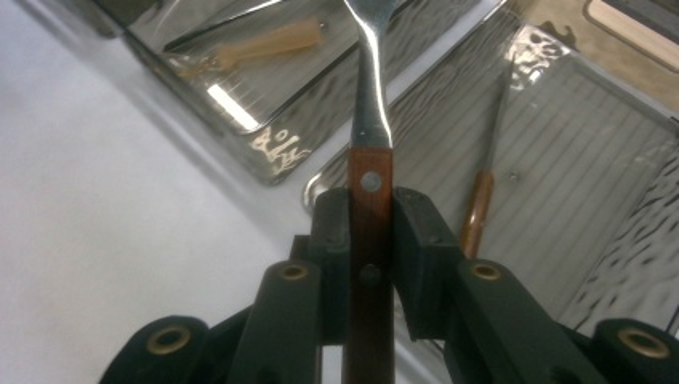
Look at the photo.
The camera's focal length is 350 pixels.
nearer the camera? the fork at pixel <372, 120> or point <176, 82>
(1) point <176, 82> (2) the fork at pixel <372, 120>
(2)

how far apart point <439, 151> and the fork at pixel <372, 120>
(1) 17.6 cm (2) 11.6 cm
(1)

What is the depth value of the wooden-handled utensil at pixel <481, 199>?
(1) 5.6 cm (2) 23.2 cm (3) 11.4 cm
(2)

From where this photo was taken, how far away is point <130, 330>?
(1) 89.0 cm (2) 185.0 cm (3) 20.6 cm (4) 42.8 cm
(3)

